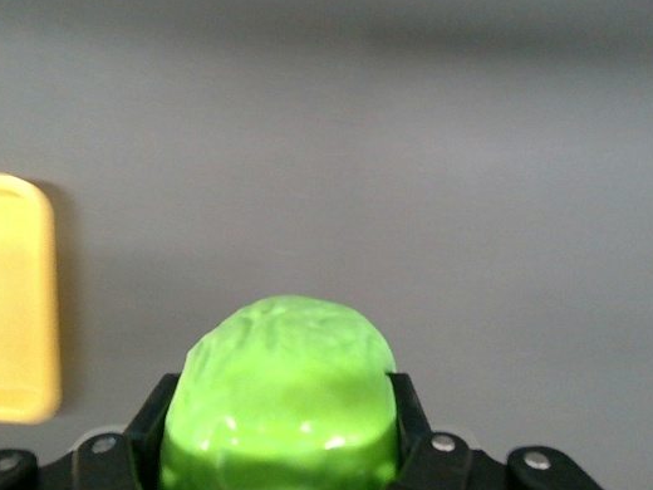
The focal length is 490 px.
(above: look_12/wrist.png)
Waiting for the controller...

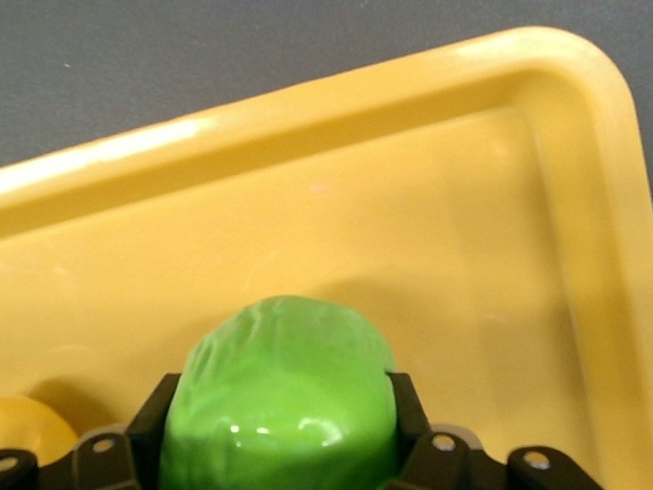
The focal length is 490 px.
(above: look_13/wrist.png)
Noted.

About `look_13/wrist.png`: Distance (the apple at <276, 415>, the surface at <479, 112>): 14.5 cm.
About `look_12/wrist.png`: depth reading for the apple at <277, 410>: 11.9 cm.
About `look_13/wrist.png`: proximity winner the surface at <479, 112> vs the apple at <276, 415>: The apple at <276, 415>.
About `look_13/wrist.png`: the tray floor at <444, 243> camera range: 20.3 cm.
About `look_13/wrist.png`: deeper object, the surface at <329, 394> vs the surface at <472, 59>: The surface at <472, 59>.
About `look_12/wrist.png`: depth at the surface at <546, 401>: 56.0 cm.
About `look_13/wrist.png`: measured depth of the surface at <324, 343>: 13.0 cm.
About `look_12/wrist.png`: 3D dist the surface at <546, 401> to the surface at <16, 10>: 69.8 cm.
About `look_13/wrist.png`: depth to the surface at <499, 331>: 20.9 cm.
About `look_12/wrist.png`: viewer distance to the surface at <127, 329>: 52.5 cm.
